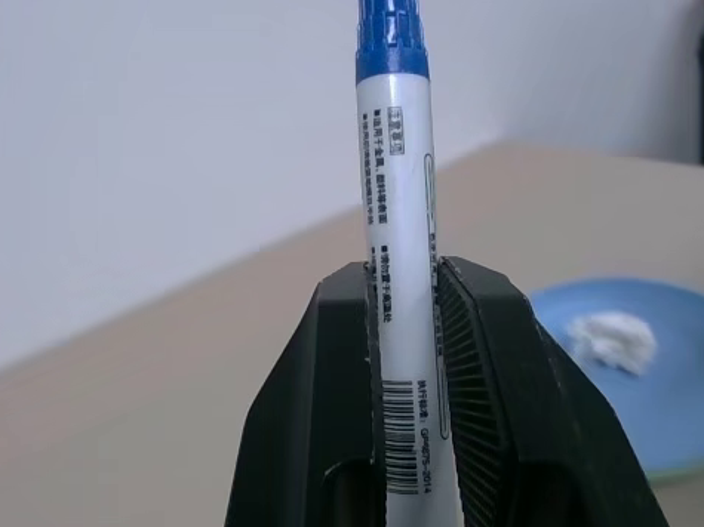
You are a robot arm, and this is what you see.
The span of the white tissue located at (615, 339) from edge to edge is 3.8 centimeters.
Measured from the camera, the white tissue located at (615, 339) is 40.3 centimeters away.
